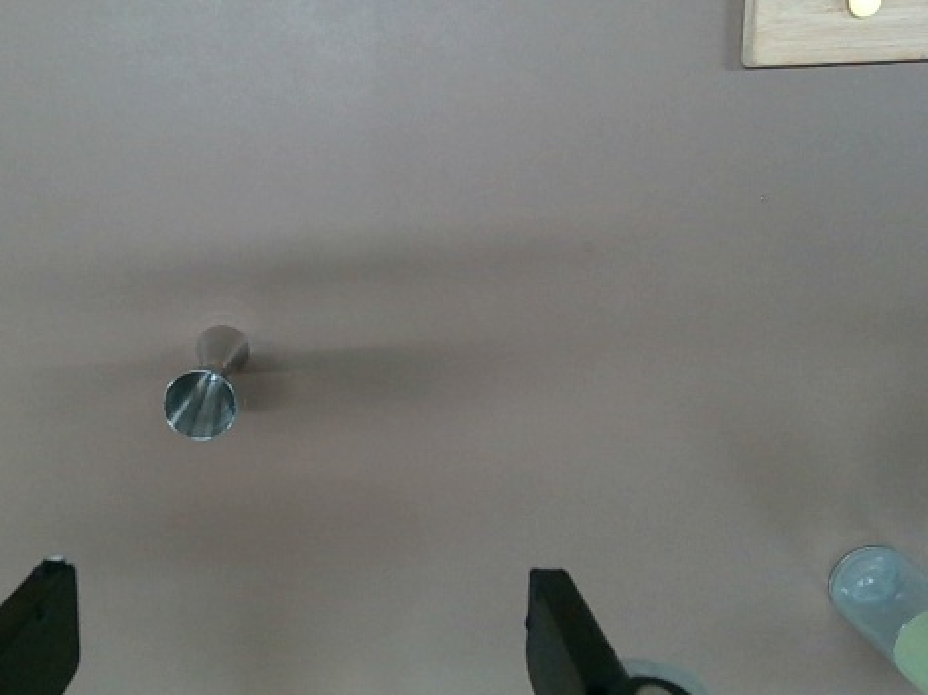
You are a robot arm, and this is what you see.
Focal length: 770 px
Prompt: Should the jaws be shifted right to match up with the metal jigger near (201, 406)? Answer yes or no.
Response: no

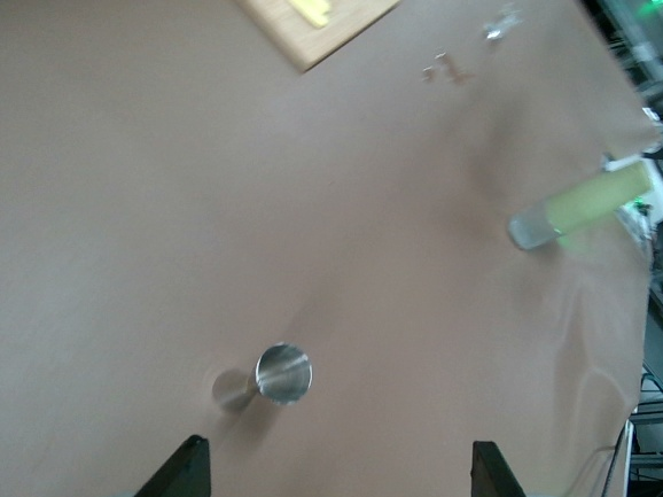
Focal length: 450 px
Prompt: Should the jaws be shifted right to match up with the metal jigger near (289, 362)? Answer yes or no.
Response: no

